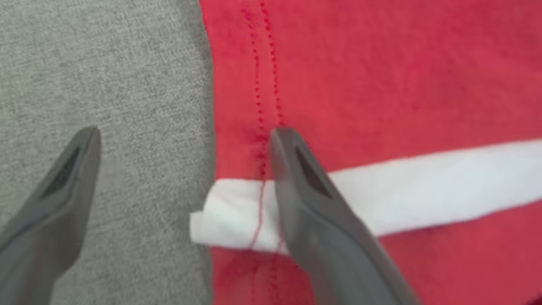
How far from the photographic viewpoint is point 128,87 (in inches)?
4.58

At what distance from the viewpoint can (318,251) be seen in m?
0.077

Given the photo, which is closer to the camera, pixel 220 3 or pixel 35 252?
pixel 35 252

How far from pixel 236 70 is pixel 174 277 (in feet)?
0.177

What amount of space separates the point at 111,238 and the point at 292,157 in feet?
0.159

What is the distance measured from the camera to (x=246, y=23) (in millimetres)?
114

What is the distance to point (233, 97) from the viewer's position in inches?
4.42

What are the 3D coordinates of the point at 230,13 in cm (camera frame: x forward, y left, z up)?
(11.5, 1.1, 3.8)

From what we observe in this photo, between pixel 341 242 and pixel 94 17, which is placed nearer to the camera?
pixel 341 242

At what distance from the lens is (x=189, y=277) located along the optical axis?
105mm

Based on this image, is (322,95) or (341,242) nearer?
(341,242)

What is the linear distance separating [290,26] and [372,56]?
0.022 meters

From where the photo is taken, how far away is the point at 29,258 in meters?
0.065

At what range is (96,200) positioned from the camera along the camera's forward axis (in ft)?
0.343

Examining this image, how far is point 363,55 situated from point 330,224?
0.052 meters

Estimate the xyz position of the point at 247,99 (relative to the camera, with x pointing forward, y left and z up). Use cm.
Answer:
(11.1, 0.6, 1.3)

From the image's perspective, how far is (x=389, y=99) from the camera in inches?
4.52

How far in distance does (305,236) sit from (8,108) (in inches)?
3.34

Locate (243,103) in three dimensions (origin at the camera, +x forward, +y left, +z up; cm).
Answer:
(11.1, 0.7, 1.3)

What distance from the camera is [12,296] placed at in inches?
2.37
